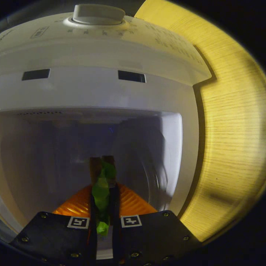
Q1. Please tell me the depth of the orange ridged plate near (131,203) as seen from the camera. (Unit: metres) No need to be exact. Number only.
A1. 0.09

Q2. From the camera, how far is the surface at (148,219)? (Unit: metres) No need to be exact. Number only.
A2. 0.06

Q3. Give the depth of the surface at (131,208) relative to the camera. (Unit: metres) No need to be exact. Number only.
A3. 0.08

